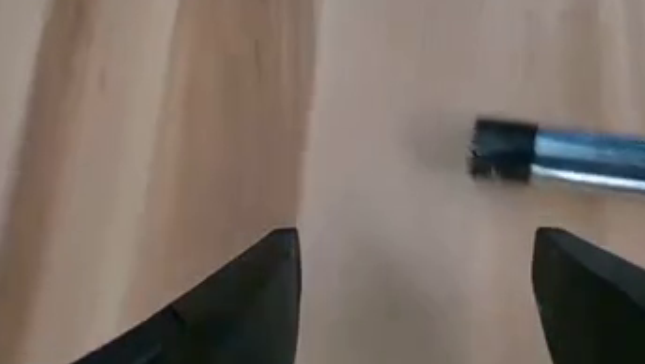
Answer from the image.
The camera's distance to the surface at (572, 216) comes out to 13.2 cm.
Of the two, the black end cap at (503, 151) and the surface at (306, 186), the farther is the surface at (306, 186).
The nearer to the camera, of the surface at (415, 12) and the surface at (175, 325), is the surface at (175, 325).
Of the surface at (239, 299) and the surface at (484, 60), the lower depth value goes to the surface at (239, 299).
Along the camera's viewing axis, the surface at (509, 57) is 14.3 cm out.
